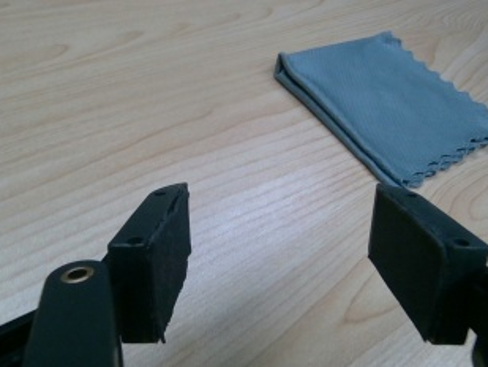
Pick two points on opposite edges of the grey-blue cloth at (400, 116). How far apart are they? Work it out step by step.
Actual span ~ 12.3 cm
Endpoints: (302, 52), (462, 157)
Span in pixels = sqrt((462 - 302)**2 + (157 - 52)**2) = 191 px
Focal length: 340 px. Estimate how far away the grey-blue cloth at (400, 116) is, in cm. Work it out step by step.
Depth = focal length * actual span / span in pixels = 340 * 12.3 / 191 = 21.9 cm
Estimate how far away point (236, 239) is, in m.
0.147
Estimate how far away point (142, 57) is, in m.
0.219
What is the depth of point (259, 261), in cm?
14.2
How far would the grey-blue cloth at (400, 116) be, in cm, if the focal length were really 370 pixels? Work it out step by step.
Depth = focal length * actual span / span in pixels = 370 * 12.3 / 191 = 23.8 cm
